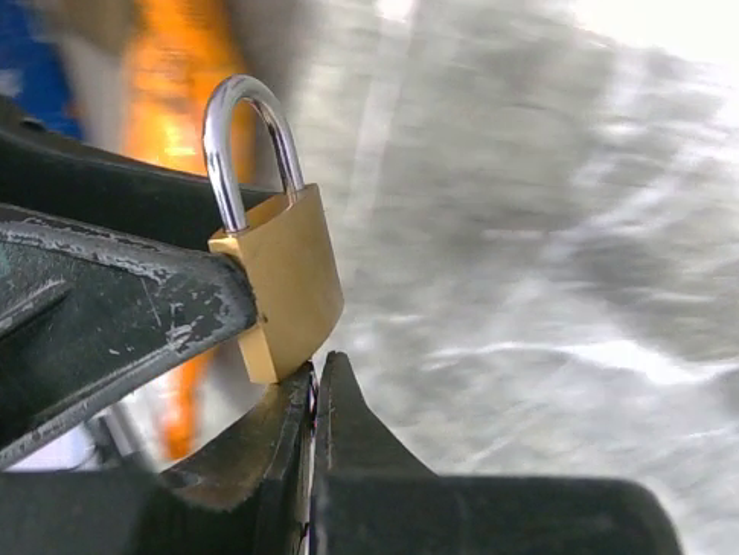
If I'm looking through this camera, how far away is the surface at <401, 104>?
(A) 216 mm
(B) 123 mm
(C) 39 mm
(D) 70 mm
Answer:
A
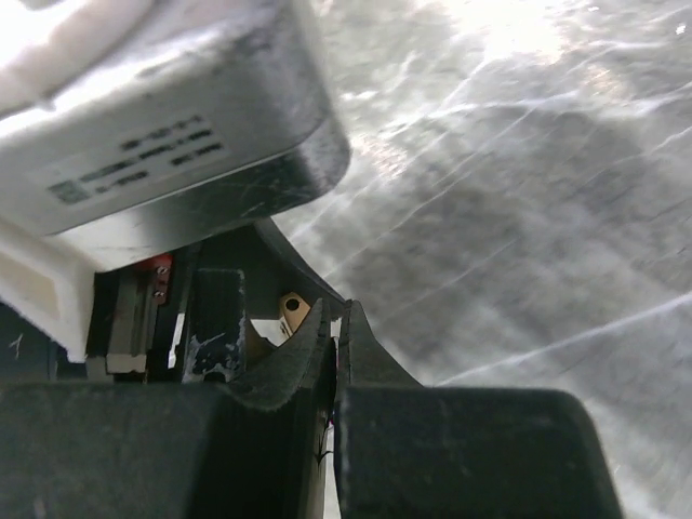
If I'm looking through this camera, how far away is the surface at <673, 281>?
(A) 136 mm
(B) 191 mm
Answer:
A
